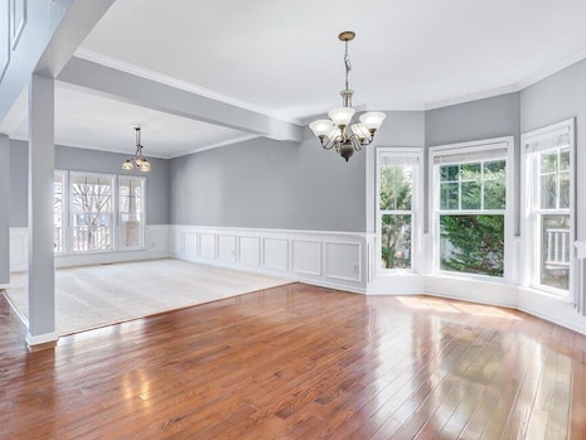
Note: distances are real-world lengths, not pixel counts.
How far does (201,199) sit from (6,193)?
3950 millimetres

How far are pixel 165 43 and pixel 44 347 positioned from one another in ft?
9.80

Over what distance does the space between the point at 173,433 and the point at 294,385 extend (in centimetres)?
91

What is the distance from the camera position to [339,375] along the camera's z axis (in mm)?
2702

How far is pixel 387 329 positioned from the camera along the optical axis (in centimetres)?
376

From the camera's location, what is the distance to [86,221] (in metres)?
7.86

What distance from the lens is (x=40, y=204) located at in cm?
304

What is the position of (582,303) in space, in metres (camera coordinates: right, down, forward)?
(2.95, 0.85, 3.78)

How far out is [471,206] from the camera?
5000 mm

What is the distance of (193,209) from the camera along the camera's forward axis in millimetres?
8552

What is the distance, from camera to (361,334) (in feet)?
11.8

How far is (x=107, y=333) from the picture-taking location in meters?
3.42

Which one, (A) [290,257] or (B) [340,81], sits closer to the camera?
(B) [340,81]

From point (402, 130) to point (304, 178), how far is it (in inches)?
68.5

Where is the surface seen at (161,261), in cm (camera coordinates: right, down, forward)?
(-327, 102, 844)

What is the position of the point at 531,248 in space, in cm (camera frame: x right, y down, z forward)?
(293, 35, 451)

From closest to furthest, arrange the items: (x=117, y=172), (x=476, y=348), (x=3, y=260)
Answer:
(x=476, y=348)
(x=3, y=260)
(x=117, y=172)

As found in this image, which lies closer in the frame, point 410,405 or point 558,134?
point 410,405

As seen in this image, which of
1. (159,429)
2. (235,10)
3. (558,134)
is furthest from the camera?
(558,134)

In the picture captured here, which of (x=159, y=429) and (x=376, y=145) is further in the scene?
(x=376, y=145)

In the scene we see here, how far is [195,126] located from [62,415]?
16.3ft

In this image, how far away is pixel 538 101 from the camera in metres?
4.29

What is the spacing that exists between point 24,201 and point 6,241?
6.81ft
